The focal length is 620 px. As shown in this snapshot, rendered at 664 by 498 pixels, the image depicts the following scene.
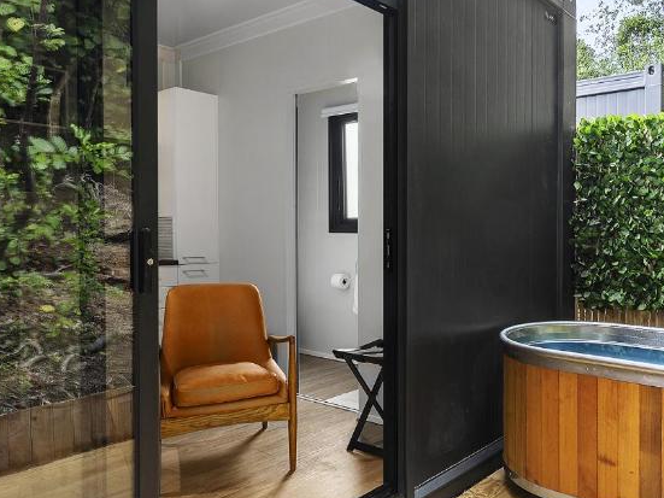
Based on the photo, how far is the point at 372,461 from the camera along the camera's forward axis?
3.20 m

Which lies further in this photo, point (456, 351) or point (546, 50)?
point (546, 50)

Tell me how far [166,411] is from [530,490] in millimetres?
1667

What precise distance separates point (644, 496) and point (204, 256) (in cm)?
398

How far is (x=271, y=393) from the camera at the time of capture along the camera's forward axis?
10.0 ft

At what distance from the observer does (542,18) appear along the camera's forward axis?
353cm

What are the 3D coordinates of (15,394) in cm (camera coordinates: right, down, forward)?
(-71, 34, 154)

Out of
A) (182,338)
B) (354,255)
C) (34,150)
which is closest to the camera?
(34,150)

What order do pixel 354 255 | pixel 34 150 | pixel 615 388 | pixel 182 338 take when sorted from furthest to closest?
pixel 354 255 > pixel 182 338 > pixel 615 388 > pixel 34 150

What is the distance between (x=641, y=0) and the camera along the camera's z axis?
11099 millimetres

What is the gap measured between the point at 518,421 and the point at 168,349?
181 cm

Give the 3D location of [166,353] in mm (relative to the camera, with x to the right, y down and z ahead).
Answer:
(-822, 545, 3330)

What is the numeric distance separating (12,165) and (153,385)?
644mm

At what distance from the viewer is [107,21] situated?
1.73 meters

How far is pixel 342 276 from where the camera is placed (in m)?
5.15

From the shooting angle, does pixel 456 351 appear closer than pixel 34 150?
No

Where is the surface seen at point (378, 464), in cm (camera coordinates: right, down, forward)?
(25, 112, 316)

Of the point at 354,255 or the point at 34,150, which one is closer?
the point at 34,150

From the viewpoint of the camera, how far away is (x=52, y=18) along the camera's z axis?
1629mm

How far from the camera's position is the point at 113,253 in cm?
173

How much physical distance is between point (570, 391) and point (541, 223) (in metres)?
1.33

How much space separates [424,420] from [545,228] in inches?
60.1

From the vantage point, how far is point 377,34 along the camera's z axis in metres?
3.98
